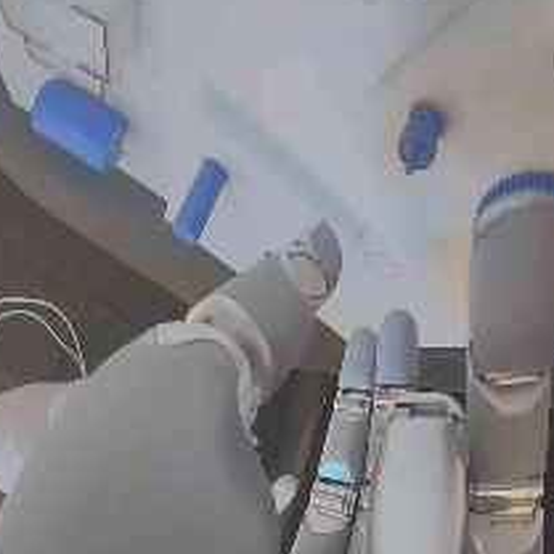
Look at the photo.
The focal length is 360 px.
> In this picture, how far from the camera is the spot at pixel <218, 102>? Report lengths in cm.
It's roughly 17.1 cm from the lens.
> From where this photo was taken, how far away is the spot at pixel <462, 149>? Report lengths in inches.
Somewhere near 4.7 in.
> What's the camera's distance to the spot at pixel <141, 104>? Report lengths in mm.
The depth is 206 mm.
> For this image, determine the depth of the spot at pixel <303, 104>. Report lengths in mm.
That's 147 mm.
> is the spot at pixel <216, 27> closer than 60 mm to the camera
no
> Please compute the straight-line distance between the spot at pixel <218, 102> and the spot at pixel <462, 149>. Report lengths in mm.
I'd say 108 mm.
